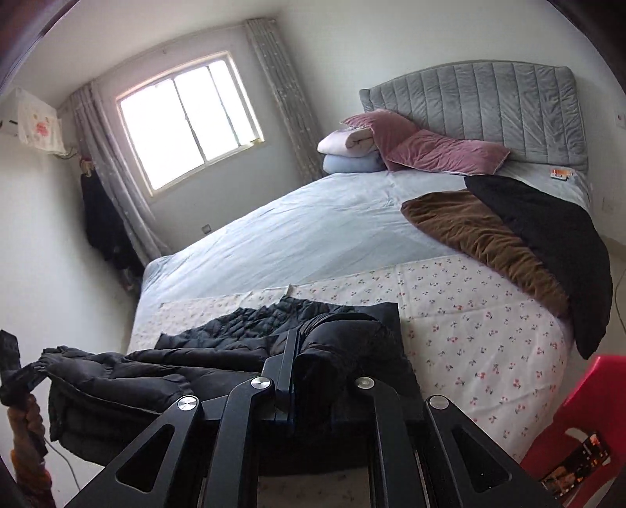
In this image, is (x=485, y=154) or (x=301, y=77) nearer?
(x=485, y=154)

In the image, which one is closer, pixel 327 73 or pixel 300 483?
pixel 300 483

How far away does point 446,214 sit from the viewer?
0.611 m

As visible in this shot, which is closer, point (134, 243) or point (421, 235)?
point (421, 235)

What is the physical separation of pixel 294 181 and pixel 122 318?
2.223m

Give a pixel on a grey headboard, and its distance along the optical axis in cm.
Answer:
(489, 106), 83.8 cm

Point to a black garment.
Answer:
[548,235]

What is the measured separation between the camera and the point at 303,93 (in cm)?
221.8

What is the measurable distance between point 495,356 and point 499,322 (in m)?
0.073

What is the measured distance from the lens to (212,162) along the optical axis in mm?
2125

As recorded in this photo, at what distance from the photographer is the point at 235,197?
7.659 feet

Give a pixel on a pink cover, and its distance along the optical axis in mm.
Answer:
(411, 149), 1212 mm

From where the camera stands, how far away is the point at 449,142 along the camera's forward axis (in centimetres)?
107.9

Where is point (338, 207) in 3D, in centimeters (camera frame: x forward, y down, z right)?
(105.4, -30.4, 11.0)

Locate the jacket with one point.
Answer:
[219, 348]

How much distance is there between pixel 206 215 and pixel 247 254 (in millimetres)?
1621

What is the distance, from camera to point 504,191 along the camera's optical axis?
474 mm

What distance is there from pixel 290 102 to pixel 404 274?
2547 millimetres

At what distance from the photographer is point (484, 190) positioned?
0.524m

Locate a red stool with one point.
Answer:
(579, 430)

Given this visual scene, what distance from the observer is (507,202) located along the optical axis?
0.443m

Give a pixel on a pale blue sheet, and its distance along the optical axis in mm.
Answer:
[313,235], 885 mm

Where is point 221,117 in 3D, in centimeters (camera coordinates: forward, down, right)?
(209.6, -171.9, -100.5)
